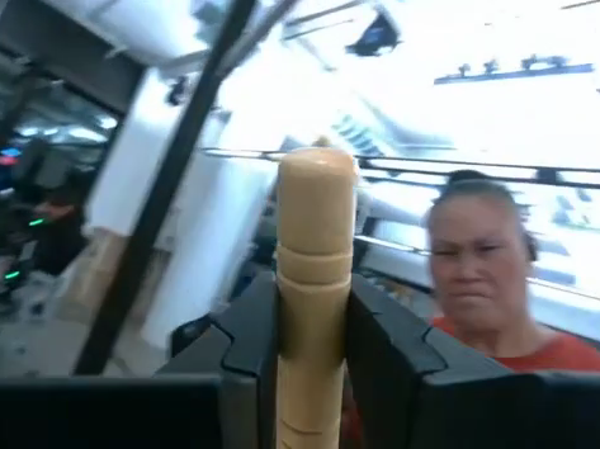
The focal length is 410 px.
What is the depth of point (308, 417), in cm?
9.5
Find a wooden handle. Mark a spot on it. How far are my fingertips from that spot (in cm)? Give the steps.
Where the fingertips would meet: at (312, 298), depth ≈ 11.0 cm
Wooden handle: at (317, 178), depth ≈ 7.9 cm
Forward = object depth - fingertip depth = 7.9 - 11.0 = -3.1 cm
Right of the fingertips ≈ -0.2 cm
Down from the fingertips ≈ -2.8 cm
Total distance = sqrt(forward^2 + right^2 + down^2) = sqrt((-3.1)^2 + (-0.2)^2 + (-2.8)^2) = 4.2 cm
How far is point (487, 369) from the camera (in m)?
0.059
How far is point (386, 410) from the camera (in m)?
0.070
